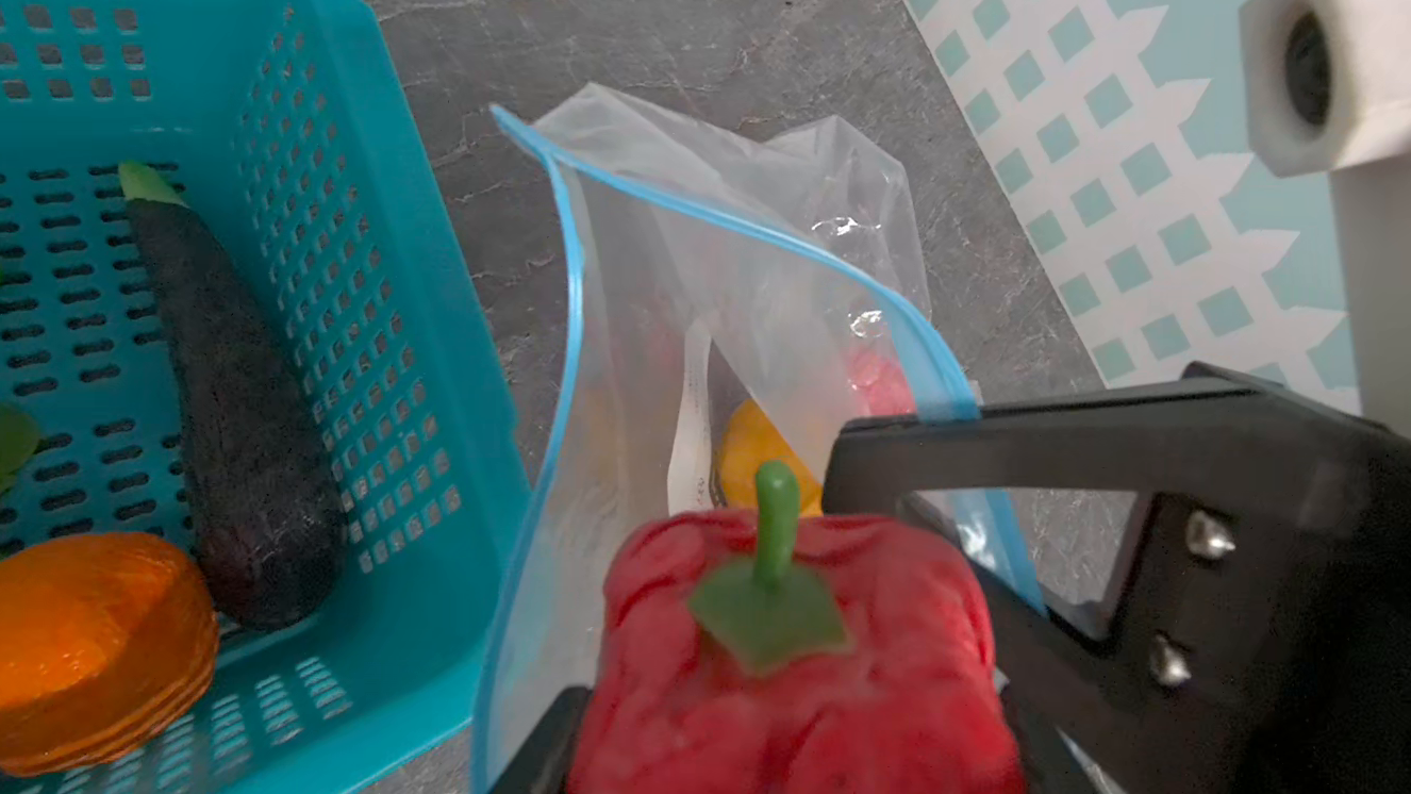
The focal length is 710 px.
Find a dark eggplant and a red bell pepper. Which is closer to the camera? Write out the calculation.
Dark eggplant: at (236, 416), depth ≈ 22.4 cm
Red bell pepper: at (792, 737), depth ≈ 7.3 cm
Comparison: 7.3 < 22.4
Answer: red bell pepper
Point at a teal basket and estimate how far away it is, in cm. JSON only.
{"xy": [369, 262], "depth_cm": 22.0}
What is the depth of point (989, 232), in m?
0.574
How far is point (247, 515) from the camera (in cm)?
21.7
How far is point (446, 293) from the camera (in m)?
0.208
